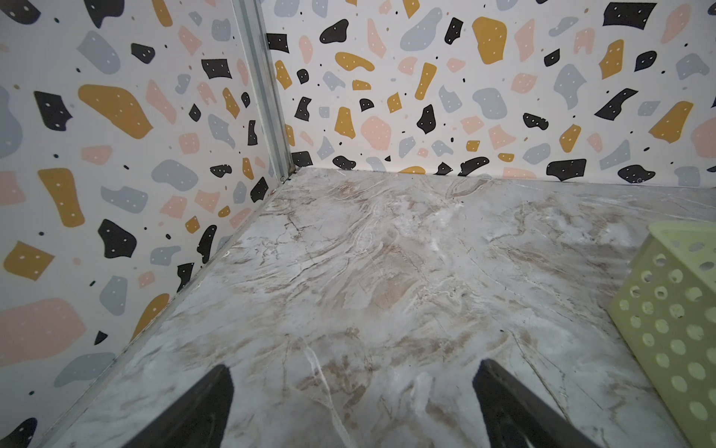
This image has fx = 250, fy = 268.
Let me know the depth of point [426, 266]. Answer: 28.5 centimeters
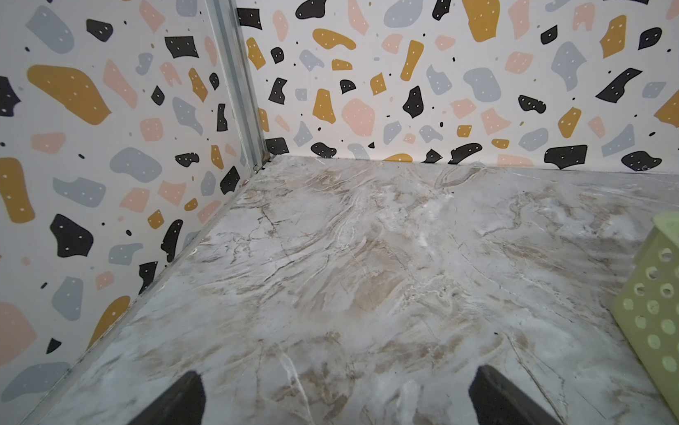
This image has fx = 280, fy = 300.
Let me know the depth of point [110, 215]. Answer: 30.1 centimeters
